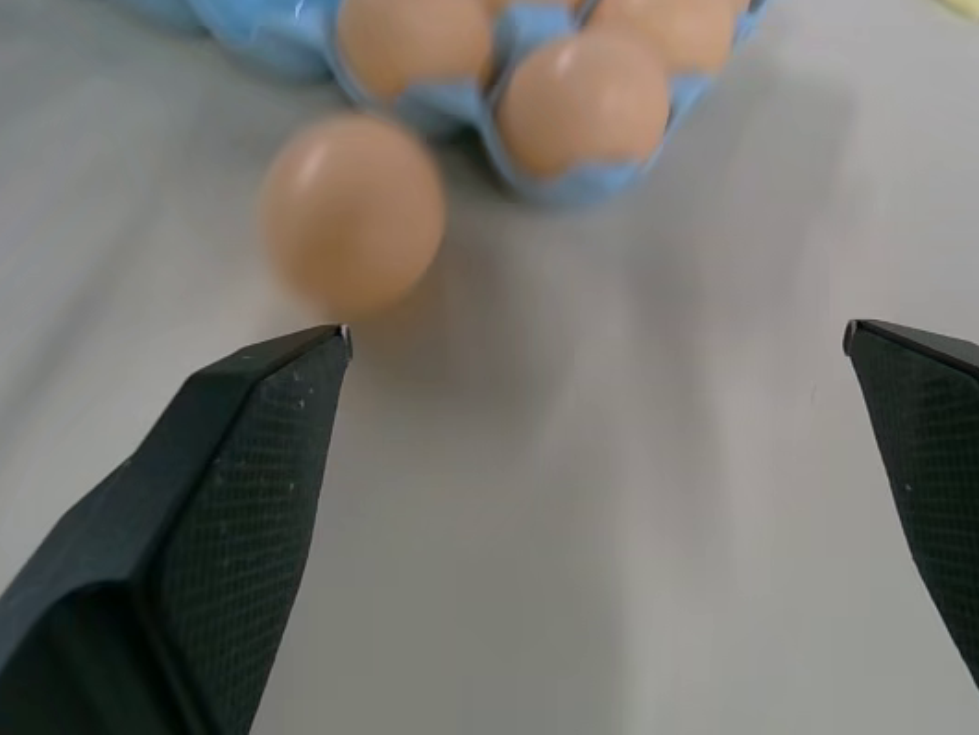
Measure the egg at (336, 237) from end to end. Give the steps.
Real size: about 4.3 cm
Edges: (300, 296), (404, 130)
Size in pixels = sqrt((404 - 300)^2 + (296 - 130)^2) = 196 px
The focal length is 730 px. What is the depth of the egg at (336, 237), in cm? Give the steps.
Distance from the camera = focal length * real size / size in pixels = 730 * 4.3 / 196 = 16.0 cm
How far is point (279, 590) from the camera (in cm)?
7.5
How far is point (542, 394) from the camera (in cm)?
16.8
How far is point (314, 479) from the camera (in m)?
0.088
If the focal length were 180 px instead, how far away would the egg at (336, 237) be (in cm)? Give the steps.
Distance from the camera = focal length * real size / size in pixels = 180 * 4.3 / 196 = 3.9 cm
